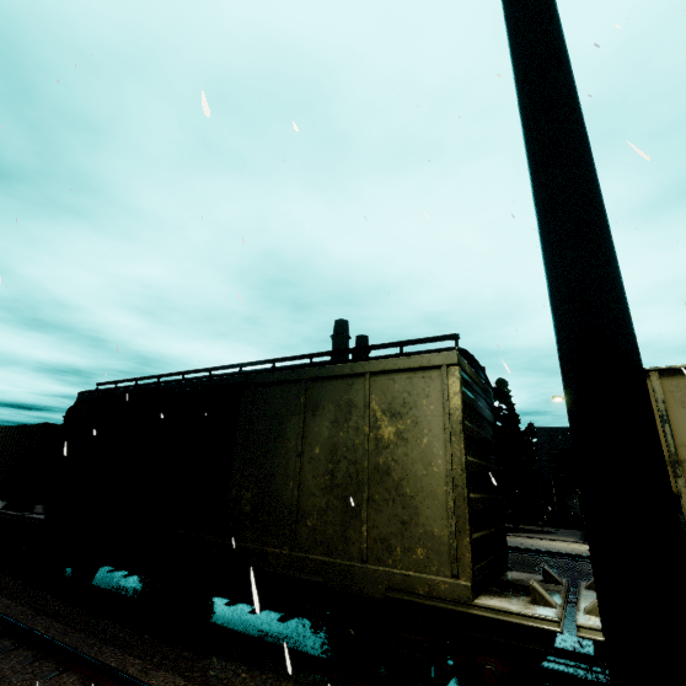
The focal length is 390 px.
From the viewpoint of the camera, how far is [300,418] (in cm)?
730

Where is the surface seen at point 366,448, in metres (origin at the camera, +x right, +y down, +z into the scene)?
(0.37, 1.73, 6.47)

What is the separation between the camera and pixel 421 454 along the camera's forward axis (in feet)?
19.9

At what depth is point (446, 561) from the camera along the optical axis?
5.46m

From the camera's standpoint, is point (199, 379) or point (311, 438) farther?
point (199, 379)

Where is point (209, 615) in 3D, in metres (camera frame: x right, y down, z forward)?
(-2.90, 5.90, 8.52)

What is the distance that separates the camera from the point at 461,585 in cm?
526

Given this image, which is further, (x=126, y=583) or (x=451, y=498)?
(x=126, y=583)

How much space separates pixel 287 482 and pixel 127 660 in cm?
369

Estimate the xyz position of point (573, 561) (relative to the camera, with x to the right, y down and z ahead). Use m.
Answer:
(11.93, 11.41, 21.25)

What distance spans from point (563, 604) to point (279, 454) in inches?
187

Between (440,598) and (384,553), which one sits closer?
(440,598)

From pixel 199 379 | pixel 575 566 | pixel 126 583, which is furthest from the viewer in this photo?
pixel 575 566

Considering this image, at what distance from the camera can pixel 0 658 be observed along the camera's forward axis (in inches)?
234

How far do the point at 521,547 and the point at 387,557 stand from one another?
2134 centimetres

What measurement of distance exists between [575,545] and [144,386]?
92.8 feet

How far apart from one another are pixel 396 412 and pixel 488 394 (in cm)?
275

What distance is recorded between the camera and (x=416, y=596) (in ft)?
18.2

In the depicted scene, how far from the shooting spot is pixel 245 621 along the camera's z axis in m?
8.31

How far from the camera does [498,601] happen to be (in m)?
5.30

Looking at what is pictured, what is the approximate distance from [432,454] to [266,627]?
17.9 feet

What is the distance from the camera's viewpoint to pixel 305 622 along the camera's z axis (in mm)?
8485

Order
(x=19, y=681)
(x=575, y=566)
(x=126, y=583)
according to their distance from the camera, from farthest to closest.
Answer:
1. (x=575, y=566)
2. (x=126, y=583)
3. (x=19, y=681)
